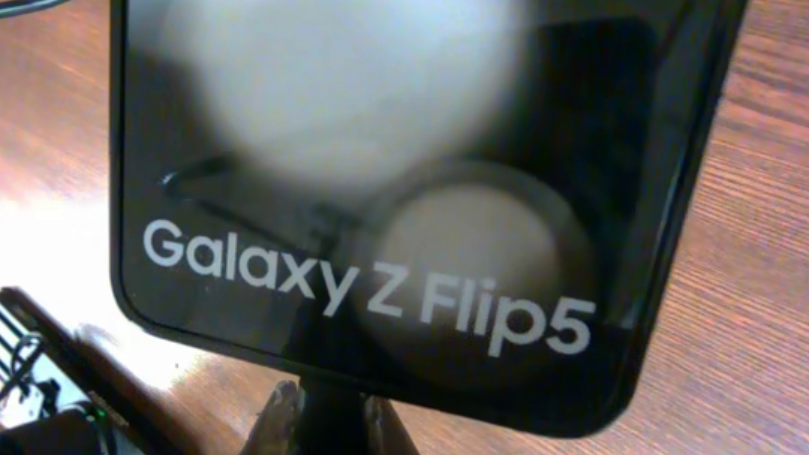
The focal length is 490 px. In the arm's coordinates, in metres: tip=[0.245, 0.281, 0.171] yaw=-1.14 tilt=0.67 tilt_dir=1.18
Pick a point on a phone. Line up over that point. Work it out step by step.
Phone: at (420, 157)
Spot straight below the gripper: (505, 310)
Error right in the picture: about 0.028 m (as if seen from straight overhead; perspective puts the point's pixel left of the landing spot)
Error up in the picture: about 0.041 m
Picture right, in the arm's axes = (cos(yaw), sin(yaw)) = (cos(-1.14), sin(-1.14)) = (0.418, -0.909)
Picture up, in the arm's axes = (-sin(yaw), cos(yaw)) = (0.909, 0.418)
Move = error right * picture right + error up * picture up = 0.028 * (0.418, -0.909) + 0.041 * (0.909, 0.418) = (0.049, -0.008) m
Goal = tip + move = (0.245, 0.281) + (0.049, -0.008) = (0.294, 0.273) m
Distance to move = sqrt(0.049^2 + (-0.008)^2) = 0.050 m
Lined up already (within 0.02 m)? 0.050 >= 0.02, so no
